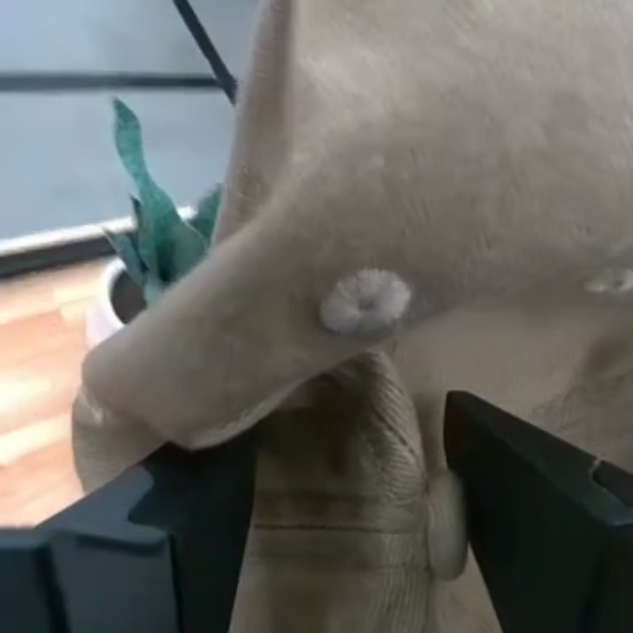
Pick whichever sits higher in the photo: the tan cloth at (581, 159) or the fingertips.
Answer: The tan cloth at (581, 159)
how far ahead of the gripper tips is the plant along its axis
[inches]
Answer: Roughly 12.6 in
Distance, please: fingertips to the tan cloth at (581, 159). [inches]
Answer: Roughly 2.5 in
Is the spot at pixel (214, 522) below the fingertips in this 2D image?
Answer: Yes
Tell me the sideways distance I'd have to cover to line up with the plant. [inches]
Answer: Left: 4.5 in
